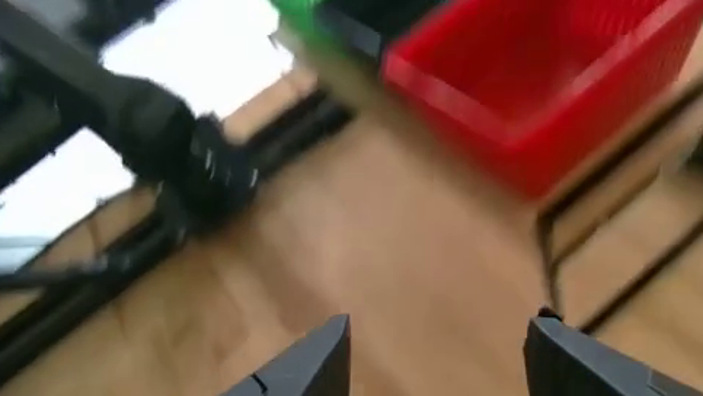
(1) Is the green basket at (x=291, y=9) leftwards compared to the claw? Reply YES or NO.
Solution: YES
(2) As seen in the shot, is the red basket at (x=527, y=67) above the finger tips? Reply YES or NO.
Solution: YES
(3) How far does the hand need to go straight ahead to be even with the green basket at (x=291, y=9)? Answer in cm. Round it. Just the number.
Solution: 35
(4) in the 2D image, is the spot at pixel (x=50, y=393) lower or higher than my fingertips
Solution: lower
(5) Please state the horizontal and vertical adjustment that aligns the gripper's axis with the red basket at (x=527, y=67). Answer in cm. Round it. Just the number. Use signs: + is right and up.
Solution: +8, +6
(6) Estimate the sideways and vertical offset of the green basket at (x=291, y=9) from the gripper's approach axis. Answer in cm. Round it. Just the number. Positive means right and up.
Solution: -10, +11
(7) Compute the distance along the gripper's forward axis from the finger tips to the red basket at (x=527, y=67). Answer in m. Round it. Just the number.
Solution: 0.26
